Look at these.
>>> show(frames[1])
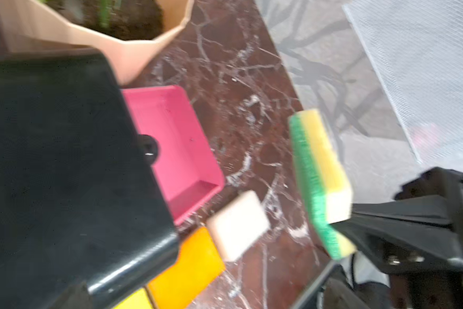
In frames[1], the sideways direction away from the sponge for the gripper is left.
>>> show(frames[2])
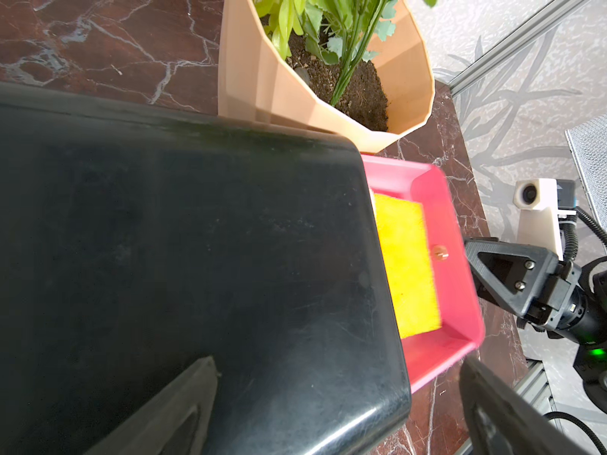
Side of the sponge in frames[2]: right.
